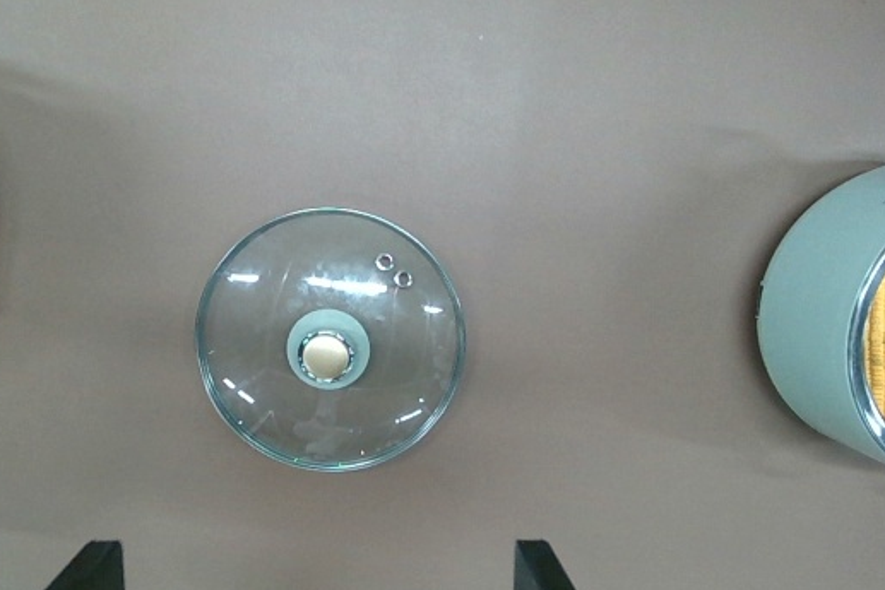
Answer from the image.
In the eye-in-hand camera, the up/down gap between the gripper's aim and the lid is 1 mm up.
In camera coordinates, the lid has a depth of 541 mm.
